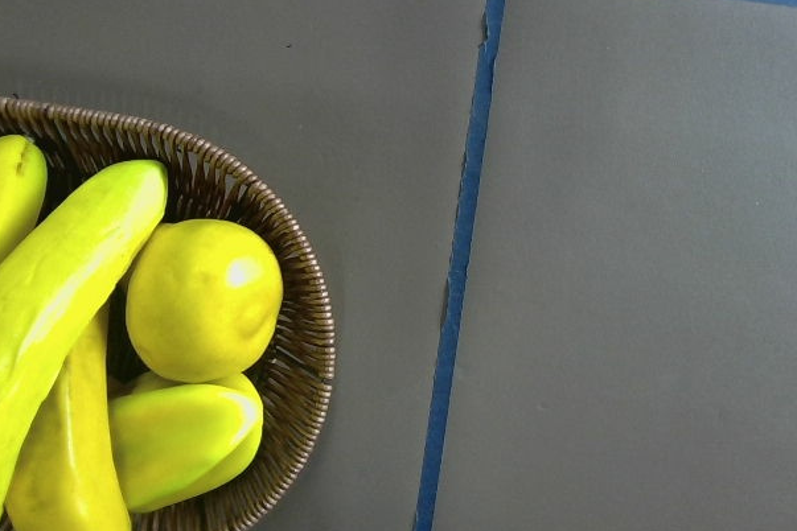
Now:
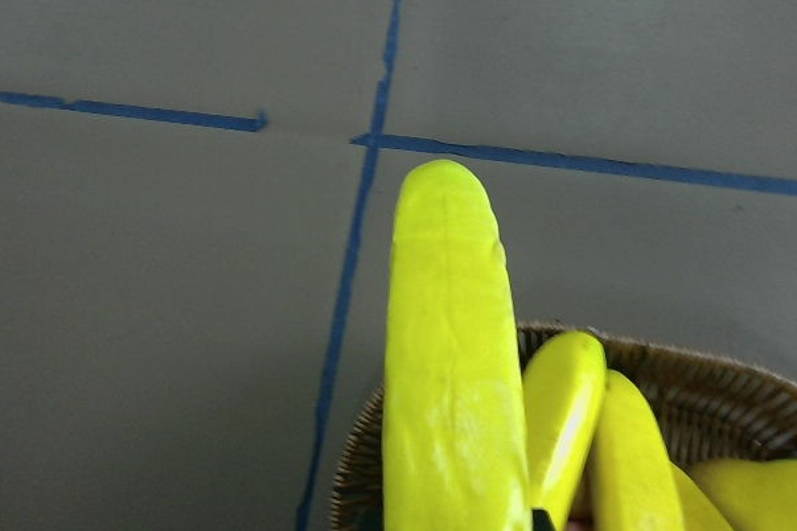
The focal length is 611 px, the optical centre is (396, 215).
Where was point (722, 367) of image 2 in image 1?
[131, 130]
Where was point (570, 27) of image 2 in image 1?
out of view
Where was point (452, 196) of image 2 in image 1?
out of view
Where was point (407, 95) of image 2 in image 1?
out of view
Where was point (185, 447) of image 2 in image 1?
out of view
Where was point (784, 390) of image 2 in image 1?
[194, 151]
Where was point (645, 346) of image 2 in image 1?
[46, 110]
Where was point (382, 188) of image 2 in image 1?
out of view
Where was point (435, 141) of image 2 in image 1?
out of view
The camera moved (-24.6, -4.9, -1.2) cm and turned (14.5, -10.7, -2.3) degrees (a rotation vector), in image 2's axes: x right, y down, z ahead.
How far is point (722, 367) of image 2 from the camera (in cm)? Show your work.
In image 1: (131, 130)
Lens distortion: small
With the camera's turn undone = (131, 130) rotated by (-14.5, 10.7, 2.3) degrees = (259, 279)
Disparity in x = 259 − 722 = -463 px
Pixels from centre = 259 − 396 = -137 px
Depth = (focal length × move right − pixels from centre × move ahead) ÷ disparity = (611 × (-24.6) − (-137) × (-1.2)) ÷ (-463) = (-15030.6 − 164.4) ÷ (-463) = -15195 ÷ (-463) = 32.8 cm
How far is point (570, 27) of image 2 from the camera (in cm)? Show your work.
In image 1: out of view, so can't triangulate
Depth ≈ 42.9 cm
